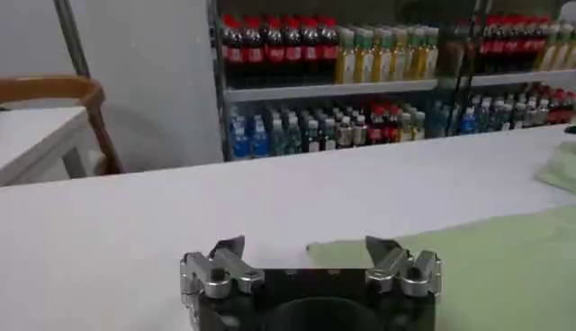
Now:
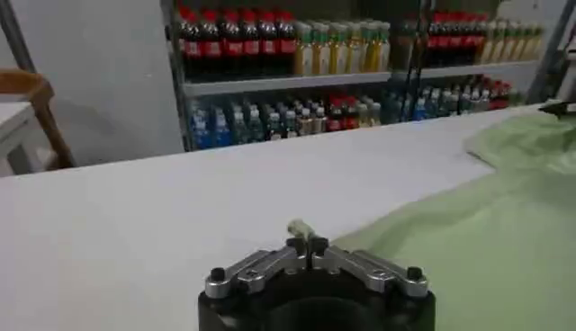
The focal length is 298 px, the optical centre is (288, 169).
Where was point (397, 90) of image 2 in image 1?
[444, 98]
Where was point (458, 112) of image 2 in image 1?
[511, 124]
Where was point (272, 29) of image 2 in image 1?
[314, 35]
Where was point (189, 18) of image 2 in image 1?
[232, 24]
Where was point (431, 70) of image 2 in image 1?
[483, 77]
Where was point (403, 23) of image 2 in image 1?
[453, 28]
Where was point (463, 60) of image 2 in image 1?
[519, 67]
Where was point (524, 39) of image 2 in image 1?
out of view
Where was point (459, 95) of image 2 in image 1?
[513, 105]
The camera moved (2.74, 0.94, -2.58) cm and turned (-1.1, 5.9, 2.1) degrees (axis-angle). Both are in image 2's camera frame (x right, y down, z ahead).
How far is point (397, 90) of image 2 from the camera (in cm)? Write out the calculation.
In image 1: (444, 98)
Lens distortion: small
Corrected for the turn = (444, 98) rotated by (1.1, -5.9, -2.1) degrees = (405, 90)
Shift in x = 405 - 397 = 8 px, too small to triangulate
Depth ≈ 133.5 cm
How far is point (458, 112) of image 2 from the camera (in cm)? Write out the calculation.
In image 1: (511, 124)
Lens distortion: small
Corrected for the turn = (511, 124) rotated by (1.1, -5.9, -2.1) degrees = (465, 114)
Shift in x = 465 - 458 = 7 px, too small to triangulate
Depth ≈ 160.0 cm
